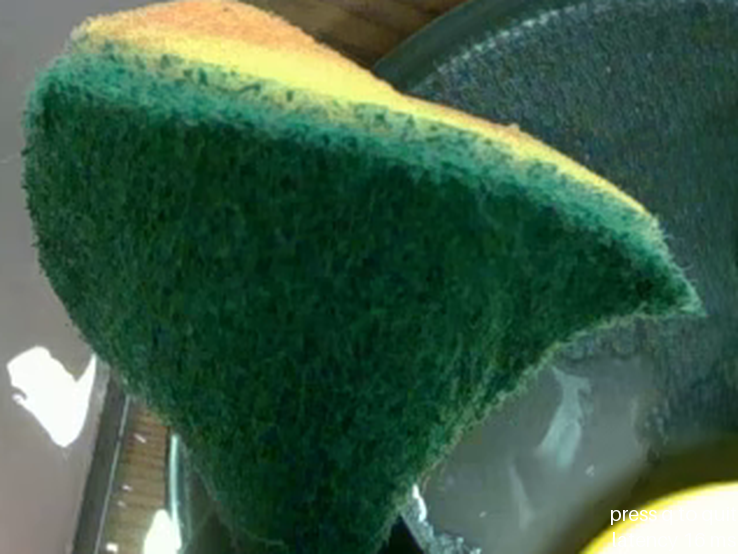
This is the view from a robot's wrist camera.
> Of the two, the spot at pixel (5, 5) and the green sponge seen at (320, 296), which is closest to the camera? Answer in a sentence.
I'd say the green sponge seen at (320, 296).
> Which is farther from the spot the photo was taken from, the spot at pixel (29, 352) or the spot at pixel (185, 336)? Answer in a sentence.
The spot at pixel (29, 352) is the farther one.
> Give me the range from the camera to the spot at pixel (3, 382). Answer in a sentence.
It's about 9.6 inches away.
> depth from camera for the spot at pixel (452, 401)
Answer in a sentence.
I'd say 2.7 inches.
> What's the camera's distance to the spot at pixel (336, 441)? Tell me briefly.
About 2.7 inches.
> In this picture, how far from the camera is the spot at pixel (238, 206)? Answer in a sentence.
It's about 2.3 inches away.
